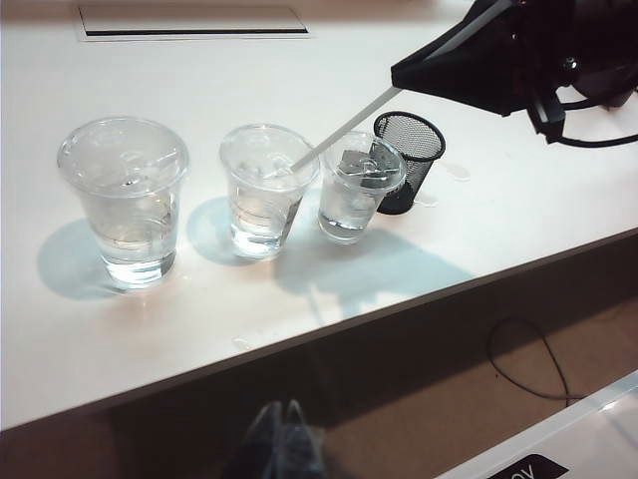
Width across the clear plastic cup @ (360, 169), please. 78 mm
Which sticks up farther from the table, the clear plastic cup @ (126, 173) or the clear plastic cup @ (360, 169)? the clear plastic cup @ (126, 173)
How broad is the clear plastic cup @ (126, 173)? 87 mm
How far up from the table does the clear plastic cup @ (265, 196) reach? 125 mm
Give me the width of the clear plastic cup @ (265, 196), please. 81 mm
